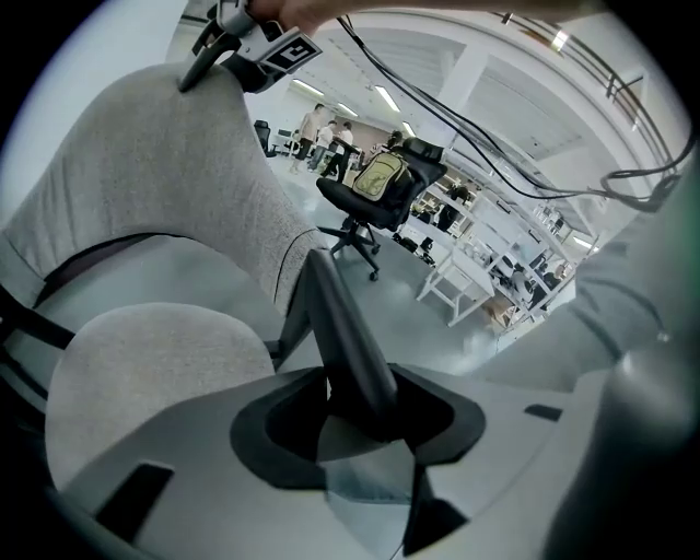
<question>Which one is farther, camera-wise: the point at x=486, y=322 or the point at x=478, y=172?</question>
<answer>The point at x=486, y=322.</answer>
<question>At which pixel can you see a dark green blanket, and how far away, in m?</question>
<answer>Dark green blanket not found.</answer>
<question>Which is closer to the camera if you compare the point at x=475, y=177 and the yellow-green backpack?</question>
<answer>The yellow-green backpack.</answer>
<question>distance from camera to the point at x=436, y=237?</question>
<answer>Roughly 1.6 meters.</answer>
